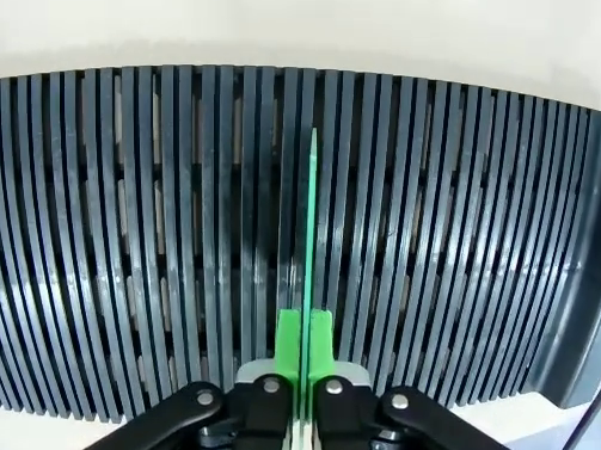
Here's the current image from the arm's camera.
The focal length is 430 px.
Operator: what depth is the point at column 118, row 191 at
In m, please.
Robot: Roughly 0.169 meters
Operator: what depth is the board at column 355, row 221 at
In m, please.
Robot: Roughly 0.184 meters
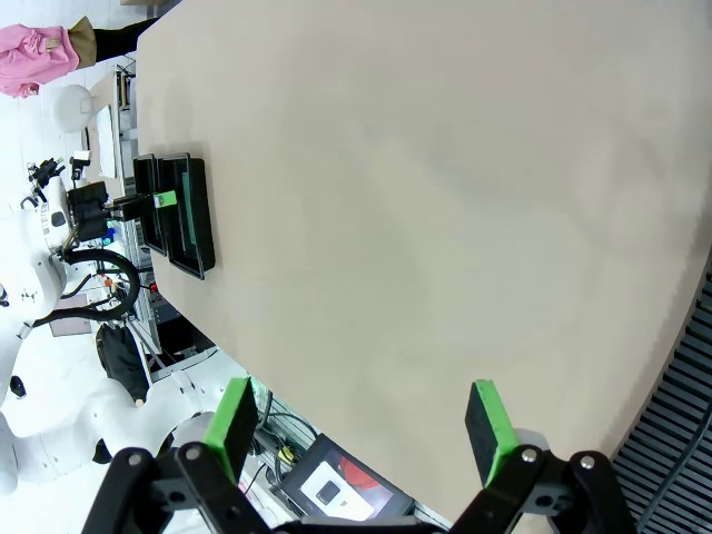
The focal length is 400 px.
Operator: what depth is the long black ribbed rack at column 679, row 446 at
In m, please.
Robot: Roughly 0.172 meters
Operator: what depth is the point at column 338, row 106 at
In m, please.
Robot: Roughly 0.325 meters
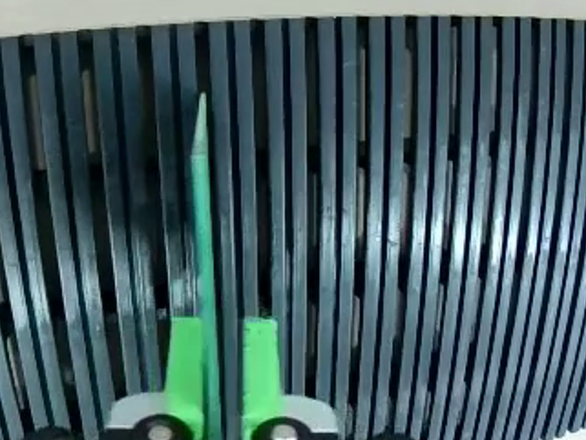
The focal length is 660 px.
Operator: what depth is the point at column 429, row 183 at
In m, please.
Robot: Roughly 0.212 meters
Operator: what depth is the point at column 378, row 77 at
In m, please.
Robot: Roughly 0.193 meters
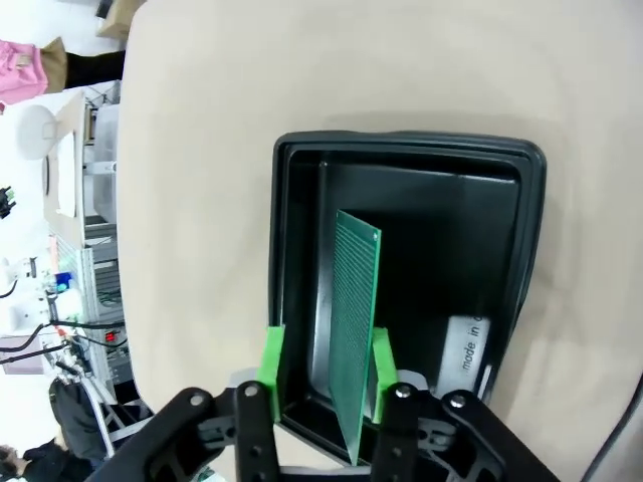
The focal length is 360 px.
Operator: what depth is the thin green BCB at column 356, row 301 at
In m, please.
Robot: Roughly 0.157 meters
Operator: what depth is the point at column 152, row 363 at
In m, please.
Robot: Roughly 0.438 meters
